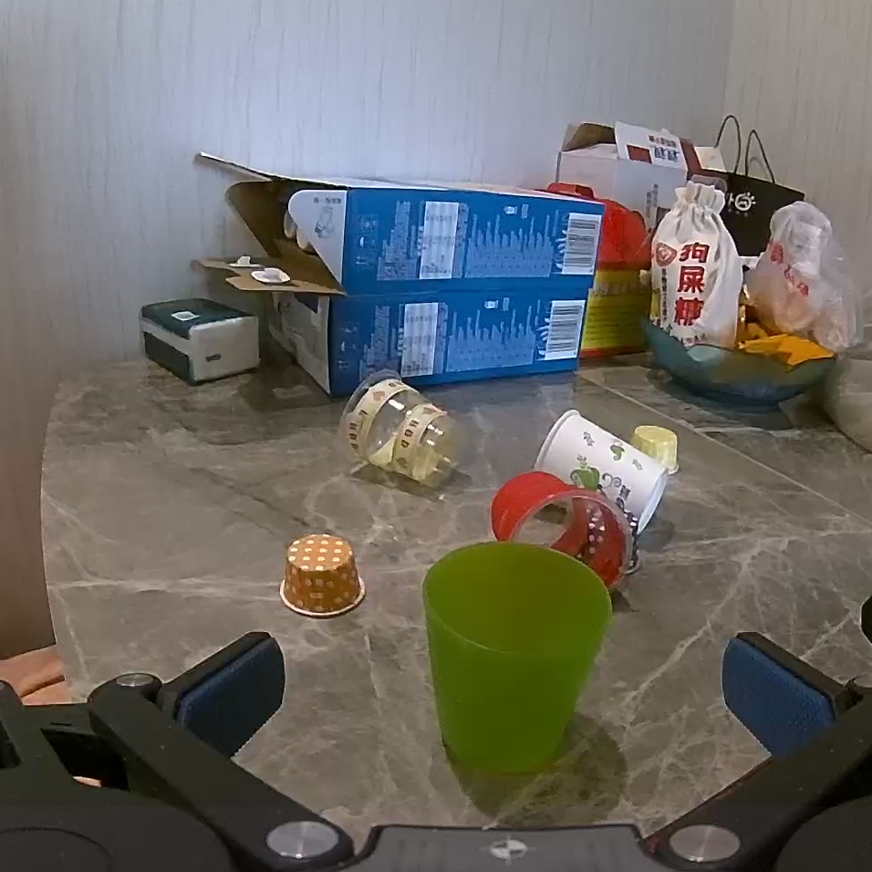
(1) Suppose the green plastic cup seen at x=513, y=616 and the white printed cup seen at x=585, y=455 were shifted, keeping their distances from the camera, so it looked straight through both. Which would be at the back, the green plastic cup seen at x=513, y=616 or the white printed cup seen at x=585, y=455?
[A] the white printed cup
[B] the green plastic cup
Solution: A
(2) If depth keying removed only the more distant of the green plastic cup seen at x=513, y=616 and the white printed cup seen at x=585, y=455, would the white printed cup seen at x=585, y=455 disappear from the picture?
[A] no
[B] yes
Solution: B
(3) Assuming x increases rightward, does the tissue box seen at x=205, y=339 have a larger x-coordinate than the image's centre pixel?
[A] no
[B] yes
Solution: A
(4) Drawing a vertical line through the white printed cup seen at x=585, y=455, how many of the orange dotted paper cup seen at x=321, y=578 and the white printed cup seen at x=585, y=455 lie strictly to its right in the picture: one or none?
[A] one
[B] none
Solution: B
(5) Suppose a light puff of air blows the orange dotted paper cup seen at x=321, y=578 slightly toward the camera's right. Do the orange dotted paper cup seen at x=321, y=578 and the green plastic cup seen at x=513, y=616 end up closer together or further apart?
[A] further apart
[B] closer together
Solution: B
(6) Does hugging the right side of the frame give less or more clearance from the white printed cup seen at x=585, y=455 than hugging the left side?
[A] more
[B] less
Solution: B
